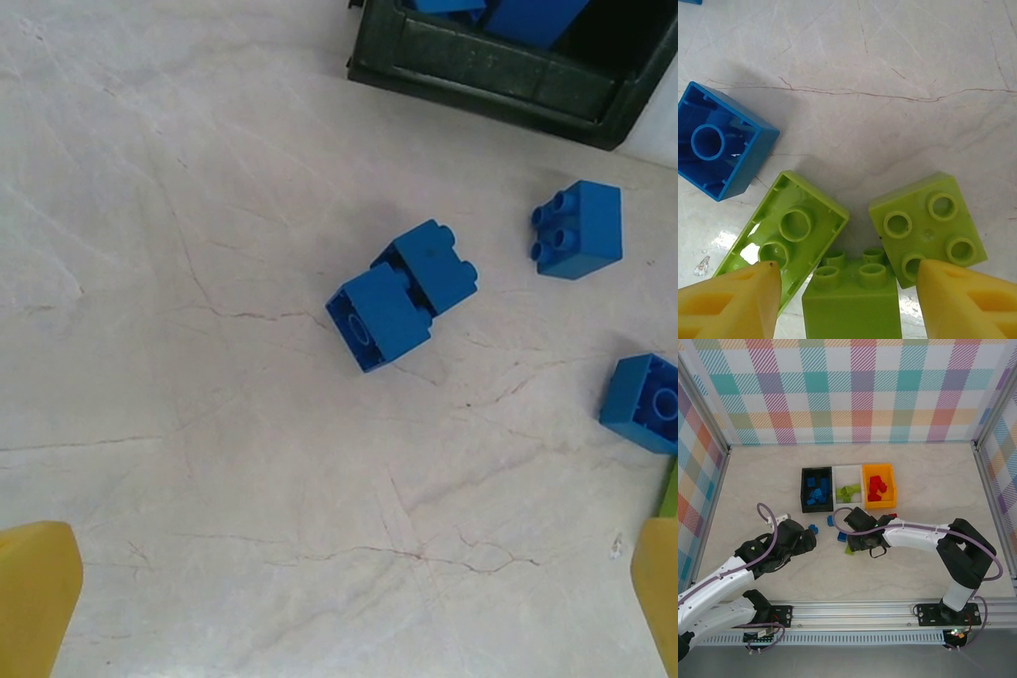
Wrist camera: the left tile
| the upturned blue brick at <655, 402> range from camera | 22 cm |
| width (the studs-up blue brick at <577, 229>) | 4 cm |
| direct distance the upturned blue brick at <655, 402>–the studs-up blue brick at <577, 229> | 8 cm |
